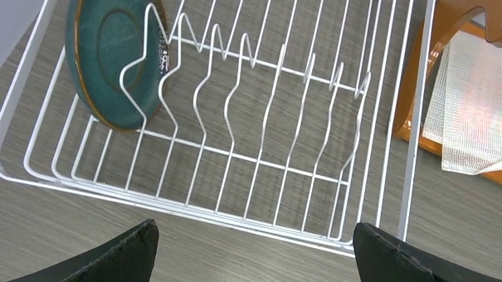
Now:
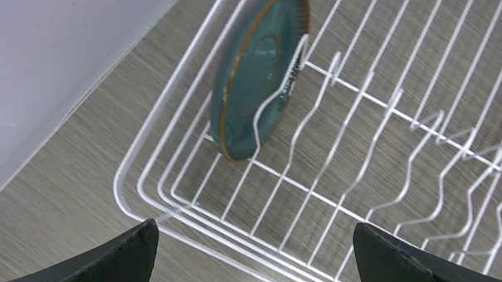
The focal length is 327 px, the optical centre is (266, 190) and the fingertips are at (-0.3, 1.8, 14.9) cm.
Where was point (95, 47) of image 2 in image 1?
out of view
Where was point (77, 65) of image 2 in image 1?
out of view
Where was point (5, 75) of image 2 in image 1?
out of view
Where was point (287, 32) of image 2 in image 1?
[141, 9]
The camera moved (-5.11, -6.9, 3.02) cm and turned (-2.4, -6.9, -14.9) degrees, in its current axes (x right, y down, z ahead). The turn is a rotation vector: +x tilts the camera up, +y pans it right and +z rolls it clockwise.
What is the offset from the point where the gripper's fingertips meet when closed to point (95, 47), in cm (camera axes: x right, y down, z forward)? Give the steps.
Same point in image 1: out of view, so can't triangulate
Depth ≈ 30.2 cm
Right of the camera ≈ -16.0 cm
Down from the camera ≈ -13.3 cm
From the fingertips = (right, down, depth) - fingertips = (-16.0, -13.3, 30.2) - (-0.3, 1.8, 14.9) = (-15.7, -15.1, 15.3) cm
If I closed now, would that point be between the fingertips? no
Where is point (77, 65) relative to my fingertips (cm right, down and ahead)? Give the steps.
Same point in image 1: out of view, so can't triangulate
Depth ≈ 29.9 cm
Right of the camera ≈ -17.5 cm
Down from the camera ≈ -11.5 cm
From the fingertips = (right, down, depth) - fingertips = (-17.5, -11.5, 29.9) - (-0.3, 1.8, 14.9) = (-17.2, -13.3, 15.0) cm
If I closed now, would that point be between the fingertips? no
